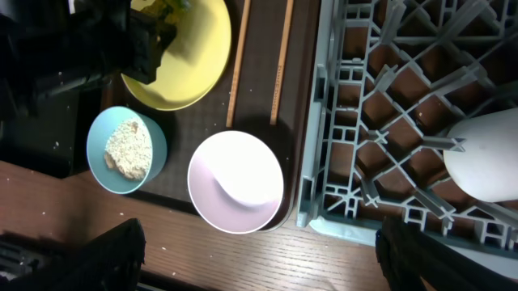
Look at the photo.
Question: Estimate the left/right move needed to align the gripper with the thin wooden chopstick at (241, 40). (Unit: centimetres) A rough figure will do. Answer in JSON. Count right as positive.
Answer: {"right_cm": -2}

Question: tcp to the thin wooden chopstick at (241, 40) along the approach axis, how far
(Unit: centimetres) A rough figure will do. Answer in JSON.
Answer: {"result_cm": 29}

